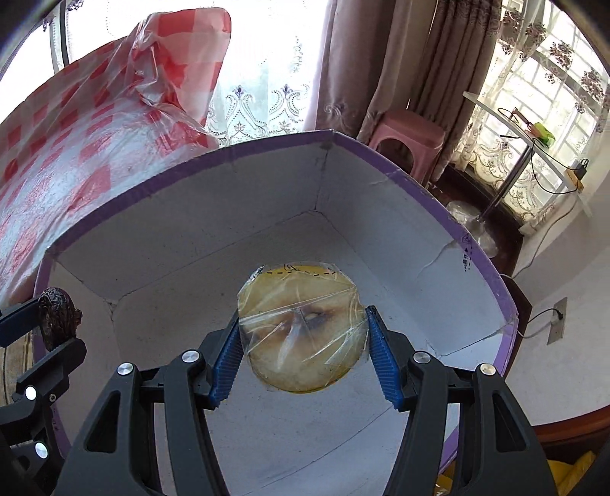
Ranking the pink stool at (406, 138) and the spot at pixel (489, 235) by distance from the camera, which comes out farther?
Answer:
the spot at pixel (489, 235)
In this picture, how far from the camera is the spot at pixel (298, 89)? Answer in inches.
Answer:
33.2 inches
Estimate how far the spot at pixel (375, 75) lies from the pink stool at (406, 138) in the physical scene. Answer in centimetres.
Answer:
28.6 centimetres
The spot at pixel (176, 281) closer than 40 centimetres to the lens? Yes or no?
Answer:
yes
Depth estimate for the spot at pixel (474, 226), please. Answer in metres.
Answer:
1.118 metres
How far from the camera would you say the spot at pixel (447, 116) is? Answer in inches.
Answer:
36.8 inches
